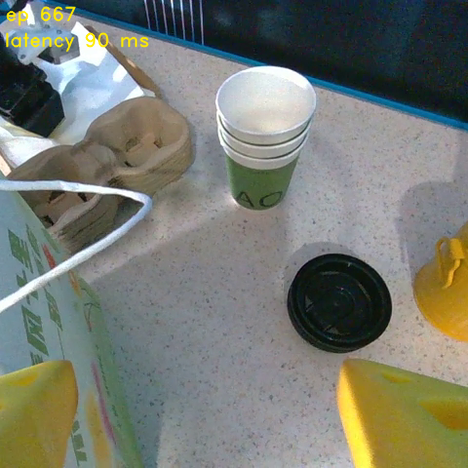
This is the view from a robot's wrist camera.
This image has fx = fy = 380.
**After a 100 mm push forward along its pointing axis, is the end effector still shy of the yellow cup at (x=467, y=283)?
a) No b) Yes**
b)

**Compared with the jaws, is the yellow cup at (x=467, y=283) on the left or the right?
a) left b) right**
b)

